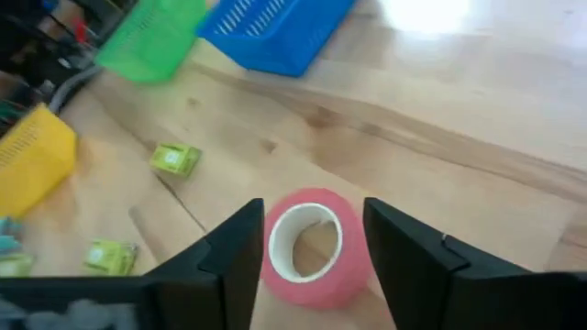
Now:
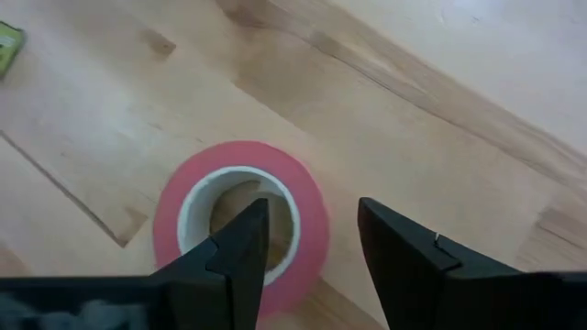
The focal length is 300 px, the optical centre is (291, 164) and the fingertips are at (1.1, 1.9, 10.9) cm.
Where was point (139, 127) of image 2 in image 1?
[255, 194]
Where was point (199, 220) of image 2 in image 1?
[284, 248]
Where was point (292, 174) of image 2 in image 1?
[339, 205]
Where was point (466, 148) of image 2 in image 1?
[485, 184]
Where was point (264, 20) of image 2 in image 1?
[330, 122]
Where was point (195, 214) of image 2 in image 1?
[280, 242]
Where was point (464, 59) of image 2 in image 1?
[474, 121]
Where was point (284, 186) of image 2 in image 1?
[334, 213]
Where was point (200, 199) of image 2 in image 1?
[283, 231]
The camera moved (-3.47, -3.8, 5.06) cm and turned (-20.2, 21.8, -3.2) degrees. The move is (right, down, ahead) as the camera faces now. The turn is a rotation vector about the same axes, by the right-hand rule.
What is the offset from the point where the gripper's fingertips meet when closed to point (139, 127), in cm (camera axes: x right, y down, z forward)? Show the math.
Match in image 1: (255, 194)
Lens distortion: small
Without the rotation = (255, 194) rotated by (20.2, -21.8, 3.2) degrees = (124, 76)
Parallax in y = 76 − 127 = -51 px
Pixels from centre = 76 − 164 = -88 px
Depth = (focal length × move down − pixels from centre × move ahead) / parallax = (300 × (-3.8) − (-88) × 5.06) / (-51) = (-1140 − (-445.28)) / (-51) = -694.72 / (-51) = 13.6 cm
Right of the camera = (x − centre x) × depth / focal length = (139 − 291) × 13.6 / 300 = -6.9 cm
Down from the camera = (y − centre y) × depth / focal length = (127 − 164) × 13.6 / 300 = -1.7 cm
Offset = (right, down, depth) − fingertips = (-6.9, -1.7, 13.6) − (1.1, 1.9, 10.9) = (-8.0, -3.6, 2.7) cm
Would closing now pinch that exact spot? no
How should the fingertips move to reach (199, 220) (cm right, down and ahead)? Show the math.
Match in image 1: (284, 248)
Lens distortion: small
Without the rotation = (284, 248) rotated by (20.2, -21.8, 3.2) degrees = (162, 137)
Parallax in y = 137 − 220 = -83 px
Pixels from centre = 137 − 164 = -27 px
Depth = (focal length × move down − pixels from centre × move ahead) / parallax = (300 × (-3.8) − (-27) × 5.06) / (-83) = (-1140 − (-136.62)) / (-83) = -1003.38 / (-83) = 12.1 cm
Right of the camera = (x − centre x) × depth / focal length = (199 − 291) × 12.1 / 300 = -3.7 cm
Down from the camera = (y − centre y) × depth / focal length = (220 − 164) × 12.1 / 300 = 2.3 cm
Offset = (right, down, depth) − fingertips = (-3.7, 2.3, 12.1) − (1.1, 1.9, 10.9) = (-4.8, 0.4, 1.2) cm
Would closing now pinch that exact spot? maybe
